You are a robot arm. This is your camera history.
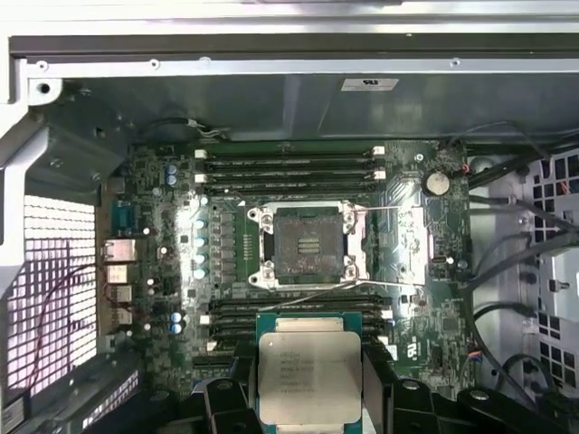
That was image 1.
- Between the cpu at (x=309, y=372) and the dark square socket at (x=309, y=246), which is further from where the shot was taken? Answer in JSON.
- {"estimate": "dark square socket"}
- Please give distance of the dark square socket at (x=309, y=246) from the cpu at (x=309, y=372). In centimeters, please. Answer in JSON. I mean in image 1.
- {"estimate_cm": 16.8}
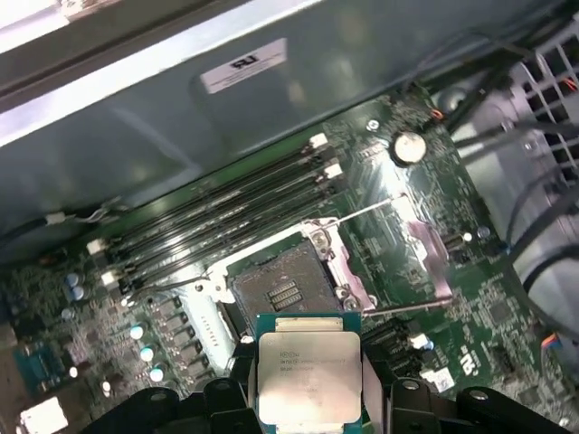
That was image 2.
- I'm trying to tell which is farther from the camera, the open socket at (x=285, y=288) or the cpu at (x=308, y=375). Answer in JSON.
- {"estimate": "open socket"}
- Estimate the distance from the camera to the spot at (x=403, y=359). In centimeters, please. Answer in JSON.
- {"estimate_cm": 22.5}
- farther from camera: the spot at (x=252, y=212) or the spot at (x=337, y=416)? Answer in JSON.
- {"estimate": "spot at (x=252, y=212)"}
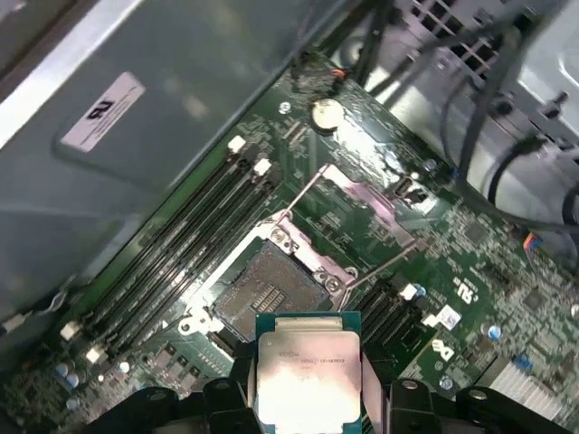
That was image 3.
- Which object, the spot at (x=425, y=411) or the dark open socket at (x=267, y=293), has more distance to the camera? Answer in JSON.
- {"estimate": "dark open socket at (x=267, y=293)"}
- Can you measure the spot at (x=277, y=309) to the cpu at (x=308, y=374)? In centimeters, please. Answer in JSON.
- {"estimate_cm": 8.2}
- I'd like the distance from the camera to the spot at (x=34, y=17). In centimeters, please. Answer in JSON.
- {"estimate_cm": 7.8}
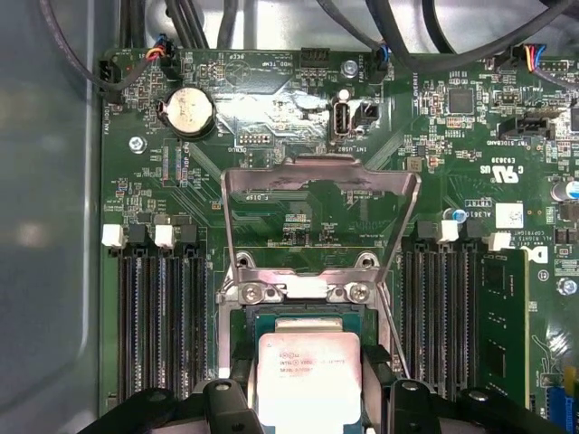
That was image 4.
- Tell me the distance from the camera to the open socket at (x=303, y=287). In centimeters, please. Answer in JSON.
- {"estimate_cm": 15.5}
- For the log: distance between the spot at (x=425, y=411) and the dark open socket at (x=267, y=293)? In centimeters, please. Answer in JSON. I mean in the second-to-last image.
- {"estimate_cm": 14.3}
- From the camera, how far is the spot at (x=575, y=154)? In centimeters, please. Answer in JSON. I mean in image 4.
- {"estimate_cm": 16.5}
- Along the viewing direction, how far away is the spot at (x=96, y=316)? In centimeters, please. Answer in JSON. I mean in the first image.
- {"estimate_cm": 26.6}
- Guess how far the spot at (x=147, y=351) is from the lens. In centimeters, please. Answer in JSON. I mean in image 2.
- {"estimate_cm": 21.9}
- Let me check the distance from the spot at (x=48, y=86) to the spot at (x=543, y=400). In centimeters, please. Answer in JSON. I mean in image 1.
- {"estimate_cm": 36.8}
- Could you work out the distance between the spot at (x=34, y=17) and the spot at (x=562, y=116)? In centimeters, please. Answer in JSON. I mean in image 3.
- {"estimate_cm": 18.8}
